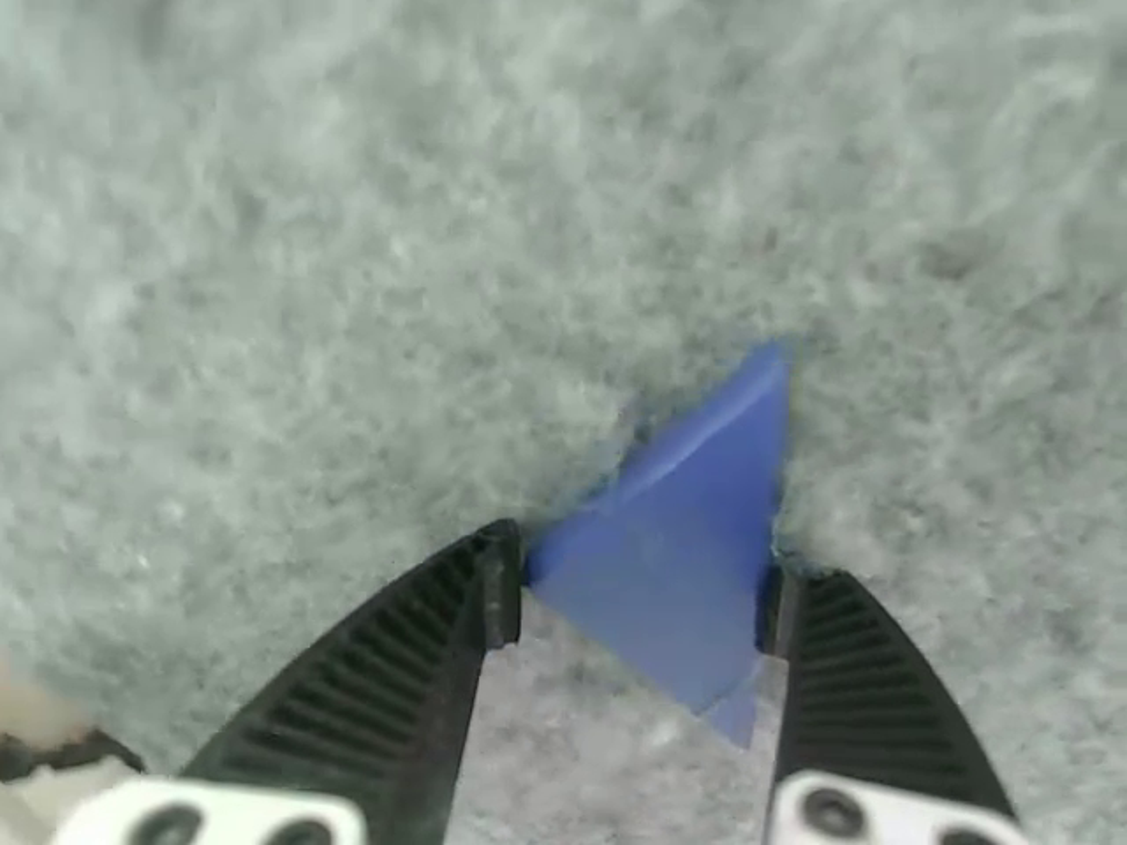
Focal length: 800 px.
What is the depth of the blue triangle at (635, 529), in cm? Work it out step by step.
Actual span ≈ 3.1 cm
Endpoints: (560, 521), (770, 546)
Span in the image = √((770 − 560)² + (546 − 521)²) = 211 px
Depth = focal length × actual span ÷ span in the image = 800 × 3.1 ÷ 211 = 11.8 cm
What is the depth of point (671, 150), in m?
0.093
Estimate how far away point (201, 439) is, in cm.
11.5
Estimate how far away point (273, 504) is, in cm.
11.9
